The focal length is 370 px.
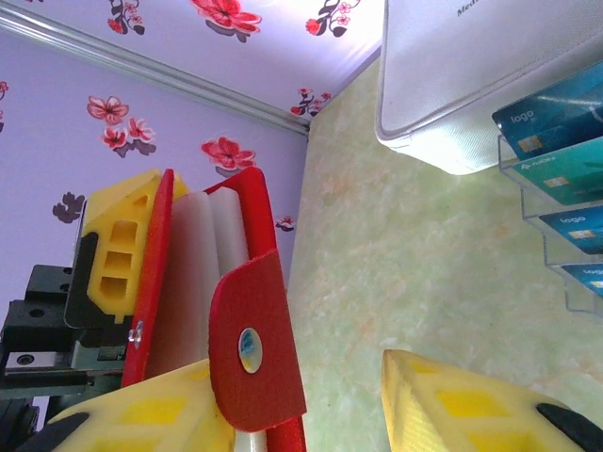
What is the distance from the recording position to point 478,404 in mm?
70

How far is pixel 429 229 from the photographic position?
1.297 feet

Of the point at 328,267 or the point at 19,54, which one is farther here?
the point at 19,54

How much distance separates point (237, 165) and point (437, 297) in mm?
545

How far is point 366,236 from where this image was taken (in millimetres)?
501

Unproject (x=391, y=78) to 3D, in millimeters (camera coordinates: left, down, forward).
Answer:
(-86, -146, 359)

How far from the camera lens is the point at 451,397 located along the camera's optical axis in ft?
0.231

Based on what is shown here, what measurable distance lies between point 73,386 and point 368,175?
44.5cm

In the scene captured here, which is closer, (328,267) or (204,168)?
(328,267)

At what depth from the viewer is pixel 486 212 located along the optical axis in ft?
1.096

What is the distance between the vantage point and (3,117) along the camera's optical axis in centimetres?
61.9

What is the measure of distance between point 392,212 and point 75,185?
0.555m

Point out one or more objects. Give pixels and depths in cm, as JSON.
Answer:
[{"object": "card holder", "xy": [247, 358], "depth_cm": 8.1}]

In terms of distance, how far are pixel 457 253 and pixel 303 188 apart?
0.425 m

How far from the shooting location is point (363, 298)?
47.5 cm

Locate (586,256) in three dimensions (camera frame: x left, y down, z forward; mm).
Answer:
(-196, 21, 251)

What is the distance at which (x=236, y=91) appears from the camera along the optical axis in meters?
0.781

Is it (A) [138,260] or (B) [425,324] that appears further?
(B) [425,324]
